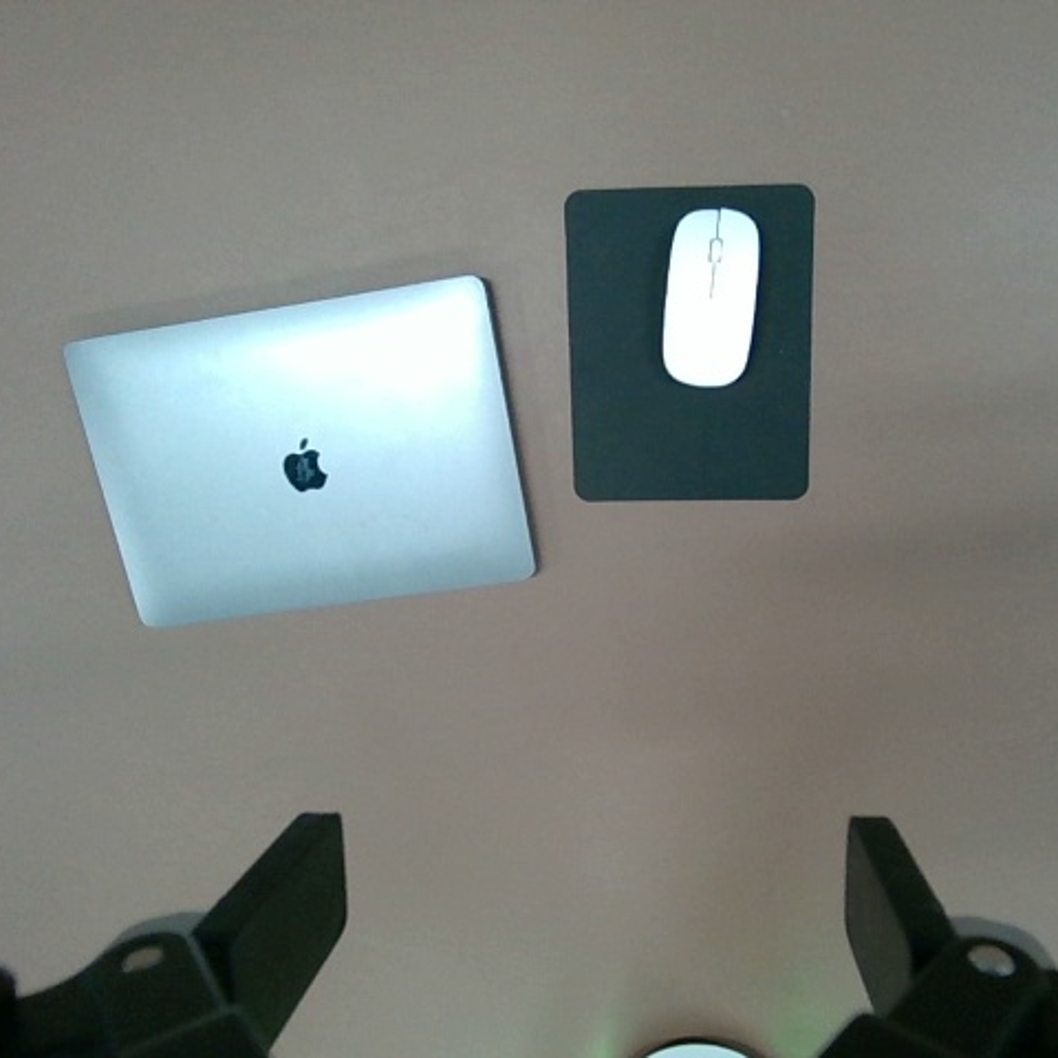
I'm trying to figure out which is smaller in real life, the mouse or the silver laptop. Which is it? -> the mouse
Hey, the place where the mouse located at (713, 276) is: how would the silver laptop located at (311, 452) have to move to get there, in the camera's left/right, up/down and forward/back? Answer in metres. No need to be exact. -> 0.28 meters right, 0.11 meters up and 0.05 meters back
